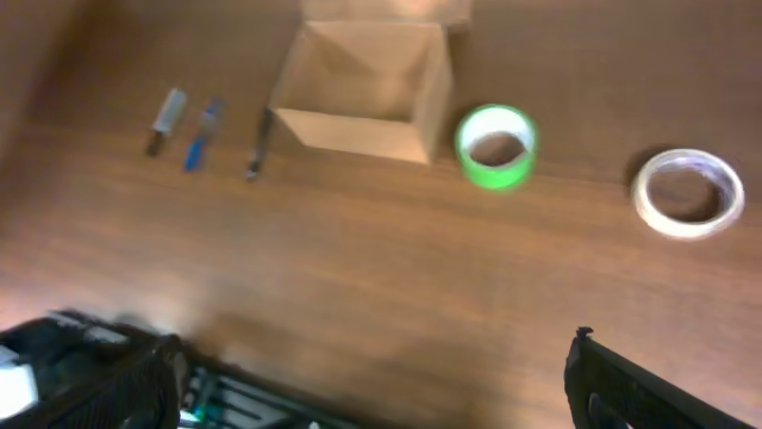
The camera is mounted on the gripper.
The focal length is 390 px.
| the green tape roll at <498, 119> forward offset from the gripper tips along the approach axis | 41.7 cm |
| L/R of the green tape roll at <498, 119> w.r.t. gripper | right |
